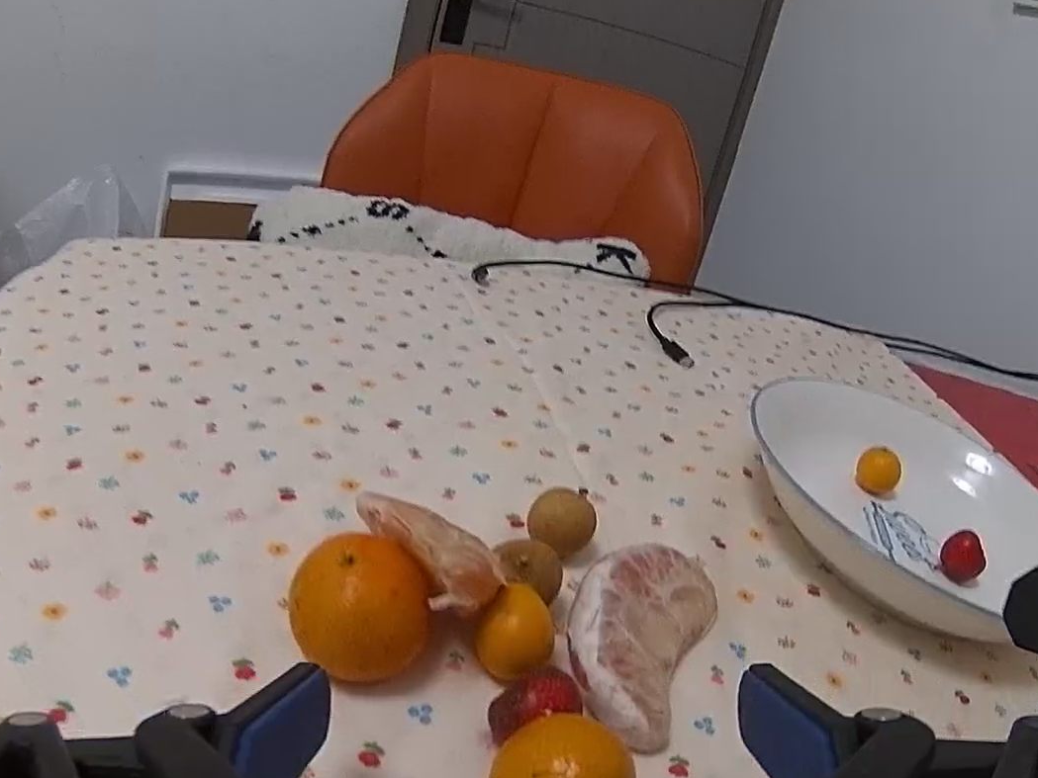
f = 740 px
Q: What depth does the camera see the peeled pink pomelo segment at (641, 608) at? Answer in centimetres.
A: 23.5 cm
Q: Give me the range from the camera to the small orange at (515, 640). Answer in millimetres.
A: 208 mm
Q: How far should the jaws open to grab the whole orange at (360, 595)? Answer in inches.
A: 1.5 in
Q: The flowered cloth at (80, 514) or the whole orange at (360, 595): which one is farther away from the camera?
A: The flowered cloth
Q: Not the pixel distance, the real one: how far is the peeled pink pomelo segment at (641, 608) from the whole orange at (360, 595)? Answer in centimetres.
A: 9.3 cm
